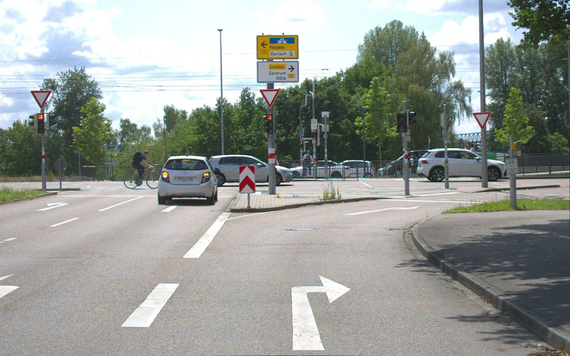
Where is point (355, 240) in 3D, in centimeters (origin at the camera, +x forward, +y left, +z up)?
(1820, -129, -117)

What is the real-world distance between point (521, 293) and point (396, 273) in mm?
2795

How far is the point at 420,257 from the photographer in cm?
1538

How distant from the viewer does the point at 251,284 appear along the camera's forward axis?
1188cm

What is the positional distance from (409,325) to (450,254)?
5.64 m

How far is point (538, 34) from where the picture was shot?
66.5 ft

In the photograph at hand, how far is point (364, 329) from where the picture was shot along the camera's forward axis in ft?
29.4

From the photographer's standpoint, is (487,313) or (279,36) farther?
(279,36)

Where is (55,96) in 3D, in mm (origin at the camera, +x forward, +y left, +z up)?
(40837, 9123, 3104)

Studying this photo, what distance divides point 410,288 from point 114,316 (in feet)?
12.2

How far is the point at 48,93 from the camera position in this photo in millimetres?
40793

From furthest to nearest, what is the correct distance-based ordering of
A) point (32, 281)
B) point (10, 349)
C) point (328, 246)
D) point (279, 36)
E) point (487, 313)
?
1. point (279, 36)
2. point (328, 246)
3. point (32, 281)
4. point (487, 313)
5. point (10, 349)

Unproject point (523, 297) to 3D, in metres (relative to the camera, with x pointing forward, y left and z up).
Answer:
(10.15, -2.40, -1.22)

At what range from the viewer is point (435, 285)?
11979 mm

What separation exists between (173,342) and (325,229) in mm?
12301

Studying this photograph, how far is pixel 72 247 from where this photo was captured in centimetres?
1639

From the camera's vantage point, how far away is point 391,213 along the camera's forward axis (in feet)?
86.3

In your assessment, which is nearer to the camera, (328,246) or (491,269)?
(491,269)

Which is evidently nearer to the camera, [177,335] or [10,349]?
[10,349]

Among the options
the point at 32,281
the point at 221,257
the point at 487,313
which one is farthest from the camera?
the point at 221,257

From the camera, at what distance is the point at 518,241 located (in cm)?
1586

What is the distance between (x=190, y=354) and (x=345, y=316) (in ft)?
7.30

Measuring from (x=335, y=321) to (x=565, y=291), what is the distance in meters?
2.64
